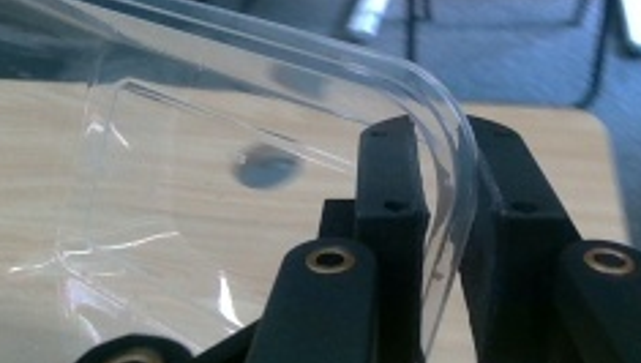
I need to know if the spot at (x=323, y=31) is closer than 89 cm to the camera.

nope

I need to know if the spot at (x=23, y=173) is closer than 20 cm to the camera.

nope

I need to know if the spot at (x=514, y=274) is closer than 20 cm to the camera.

yep

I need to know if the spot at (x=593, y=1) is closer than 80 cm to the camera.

nope

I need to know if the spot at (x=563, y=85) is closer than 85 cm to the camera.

nope

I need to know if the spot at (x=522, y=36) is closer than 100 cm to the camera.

nope

